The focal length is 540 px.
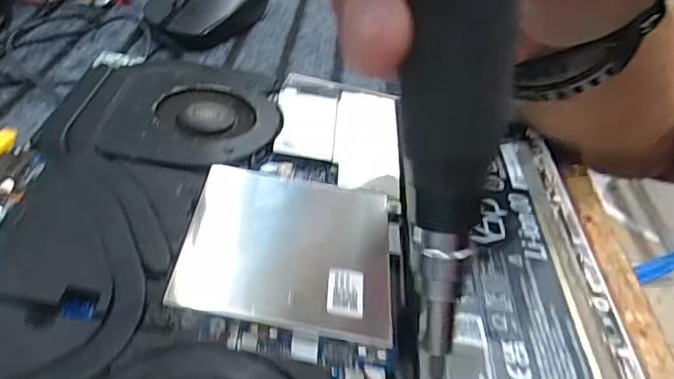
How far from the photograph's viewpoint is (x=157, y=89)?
270mm

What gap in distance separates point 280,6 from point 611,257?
0.968ft

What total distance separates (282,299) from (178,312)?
35 millimetres

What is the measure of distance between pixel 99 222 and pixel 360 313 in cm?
10.0

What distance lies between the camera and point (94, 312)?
15.9 centimetres

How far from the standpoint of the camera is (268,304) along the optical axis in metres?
0.177

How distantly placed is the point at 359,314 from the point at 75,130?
0.495 feet

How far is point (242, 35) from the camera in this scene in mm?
385

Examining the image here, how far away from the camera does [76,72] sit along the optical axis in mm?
314

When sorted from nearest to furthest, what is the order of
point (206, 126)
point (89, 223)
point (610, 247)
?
point (89, 223) < point (206, 126) < point (610, 247)

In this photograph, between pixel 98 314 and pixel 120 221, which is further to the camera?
pixel 120 221

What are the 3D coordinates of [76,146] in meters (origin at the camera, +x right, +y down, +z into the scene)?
(-0.113, -0.019, 0.223)

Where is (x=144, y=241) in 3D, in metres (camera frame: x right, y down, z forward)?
(-0.070, 0.019, 0.188)

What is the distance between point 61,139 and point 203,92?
0.078 meters

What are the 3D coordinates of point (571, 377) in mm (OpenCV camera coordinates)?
(72, 60, 183)

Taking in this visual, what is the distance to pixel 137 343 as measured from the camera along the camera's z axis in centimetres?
15.4

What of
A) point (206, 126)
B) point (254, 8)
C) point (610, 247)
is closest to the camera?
point (206, 126)

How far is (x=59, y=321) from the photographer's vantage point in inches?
6.09

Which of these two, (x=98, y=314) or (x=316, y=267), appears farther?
(x=316, y=267)

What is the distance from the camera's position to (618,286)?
267 millimetres

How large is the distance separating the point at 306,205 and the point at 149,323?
0.274 feet

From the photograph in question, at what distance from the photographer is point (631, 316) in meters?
0.251

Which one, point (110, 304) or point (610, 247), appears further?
point (610, 247)
